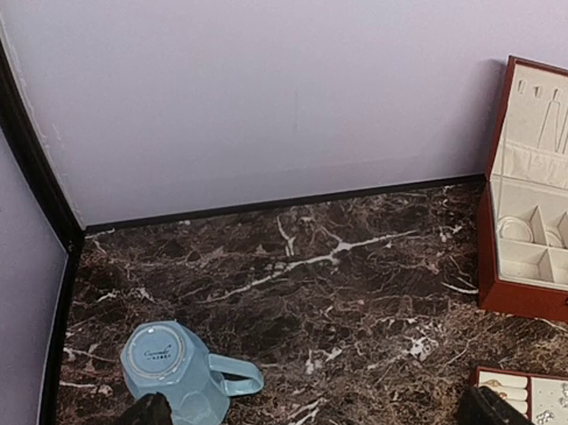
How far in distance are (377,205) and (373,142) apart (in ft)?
0.29

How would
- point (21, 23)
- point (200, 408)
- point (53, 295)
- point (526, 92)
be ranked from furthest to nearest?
point (53, 295)
point (526, 92)
point (21, 23)
point (200, 408)

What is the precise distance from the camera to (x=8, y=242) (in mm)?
406

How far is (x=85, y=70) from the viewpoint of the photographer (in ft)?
1.35

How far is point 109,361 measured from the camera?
393mm

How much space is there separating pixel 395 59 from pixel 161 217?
1.246 feet

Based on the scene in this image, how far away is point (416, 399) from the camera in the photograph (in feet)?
1.15

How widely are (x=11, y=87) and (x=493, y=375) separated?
620mm

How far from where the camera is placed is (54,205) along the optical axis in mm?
507

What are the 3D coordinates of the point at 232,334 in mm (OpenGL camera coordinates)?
(-56, -132, -418)

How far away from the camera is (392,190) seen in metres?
0.57

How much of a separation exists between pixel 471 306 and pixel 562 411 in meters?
0.17

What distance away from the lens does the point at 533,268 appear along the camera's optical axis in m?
0.44

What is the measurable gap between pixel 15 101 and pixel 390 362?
0.52 meters

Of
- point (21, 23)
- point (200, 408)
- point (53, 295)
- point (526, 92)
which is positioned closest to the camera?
point (200, 408)

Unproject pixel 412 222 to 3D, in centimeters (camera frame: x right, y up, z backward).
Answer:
(17.3, -1.5, -52.3)

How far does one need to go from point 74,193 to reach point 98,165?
2.72 inches

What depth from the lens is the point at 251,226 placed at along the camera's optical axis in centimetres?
53.2

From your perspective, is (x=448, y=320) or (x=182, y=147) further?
(x=182, y=147)

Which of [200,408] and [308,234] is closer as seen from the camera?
[200,408]

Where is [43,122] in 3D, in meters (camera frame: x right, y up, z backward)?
(-0.311, 0.113, -0.444)

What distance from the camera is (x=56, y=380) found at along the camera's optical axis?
37.5cm

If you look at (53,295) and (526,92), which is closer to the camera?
(526,92)
